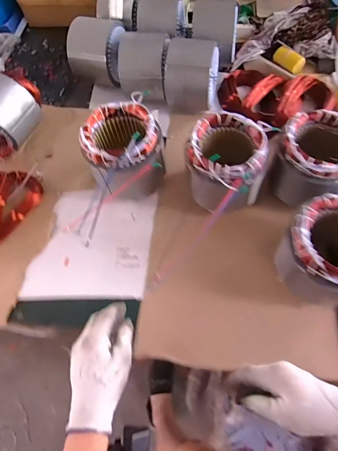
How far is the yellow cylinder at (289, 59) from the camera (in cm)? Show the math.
Edges: (275, 51), (302, 69)
Actual size ≈ 9.1 cm
Apparent size = √((302 − 275)² + (69 − 51)²) = 32 px
Focal length ≈ 310 px
Distance from the camera = focal length × actual size ÷ apparent size = 310 × 9.1 ÷ 32 = 88.2 cm
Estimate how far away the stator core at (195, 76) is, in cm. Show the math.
Edges: (191, 38), (191, 115)
Actual size ≈ 18.6 cm
Apparent size = 115 − 38 = 77 px
Distance from the camera = focal length × actual size ÷ apparent size = 310 × 18.6 ÷ 77 = 74.9 cm
